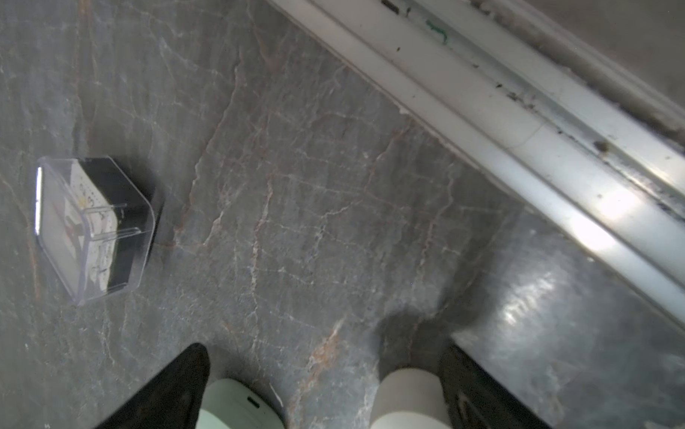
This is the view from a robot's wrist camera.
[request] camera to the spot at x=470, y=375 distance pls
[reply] 7.8 centimeters
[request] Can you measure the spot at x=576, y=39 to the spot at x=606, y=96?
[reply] 1.9 centimeters
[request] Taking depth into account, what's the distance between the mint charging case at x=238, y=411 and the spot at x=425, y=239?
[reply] 13.0 centimeters
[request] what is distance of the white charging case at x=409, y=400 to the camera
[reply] 9.9 centimeters
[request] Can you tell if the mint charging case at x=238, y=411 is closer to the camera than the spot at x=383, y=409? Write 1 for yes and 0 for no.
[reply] 0
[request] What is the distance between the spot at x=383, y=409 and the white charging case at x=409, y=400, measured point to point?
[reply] 1.1 centimeters
